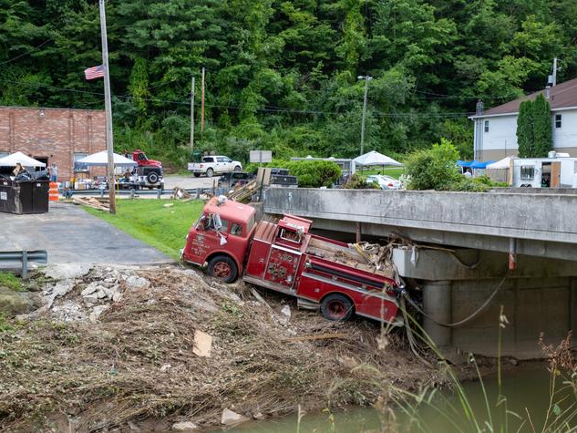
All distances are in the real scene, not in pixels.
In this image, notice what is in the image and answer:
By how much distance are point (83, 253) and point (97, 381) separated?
24.9 ft

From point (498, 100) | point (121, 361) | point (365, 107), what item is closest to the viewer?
point (121, 361)

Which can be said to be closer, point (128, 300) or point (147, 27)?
point (128, 300)

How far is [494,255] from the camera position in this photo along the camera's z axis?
17300mm

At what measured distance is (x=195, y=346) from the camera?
14.9m

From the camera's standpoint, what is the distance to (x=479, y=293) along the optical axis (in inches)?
700

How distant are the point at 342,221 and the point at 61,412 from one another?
10.0 meters

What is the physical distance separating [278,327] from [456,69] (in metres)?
56.2

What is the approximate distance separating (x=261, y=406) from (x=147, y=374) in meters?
2.27

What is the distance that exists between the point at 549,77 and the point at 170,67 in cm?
3223

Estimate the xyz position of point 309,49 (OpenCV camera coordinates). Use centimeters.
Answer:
(201, -1597, 6830)

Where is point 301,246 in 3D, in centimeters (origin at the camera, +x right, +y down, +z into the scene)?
(32, 75, 1776)

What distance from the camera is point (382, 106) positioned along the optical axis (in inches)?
2488

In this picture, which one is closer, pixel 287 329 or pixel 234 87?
pixel 287 329

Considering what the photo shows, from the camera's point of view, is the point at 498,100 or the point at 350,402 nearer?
the point at 350,402

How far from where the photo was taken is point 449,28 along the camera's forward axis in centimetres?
6510

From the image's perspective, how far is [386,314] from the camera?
16.4 m

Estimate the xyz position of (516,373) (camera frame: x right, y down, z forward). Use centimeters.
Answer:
(558, 384, 1744)

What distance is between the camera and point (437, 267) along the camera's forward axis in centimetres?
1695

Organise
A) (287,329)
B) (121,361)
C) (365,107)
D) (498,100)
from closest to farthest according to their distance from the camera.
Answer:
(121,361)
(287,329)
(365,107)
(498,100)

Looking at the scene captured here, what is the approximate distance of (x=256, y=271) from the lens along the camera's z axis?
59.4ft

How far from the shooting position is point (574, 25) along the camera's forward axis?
70.8m

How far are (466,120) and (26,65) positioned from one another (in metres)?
39.7
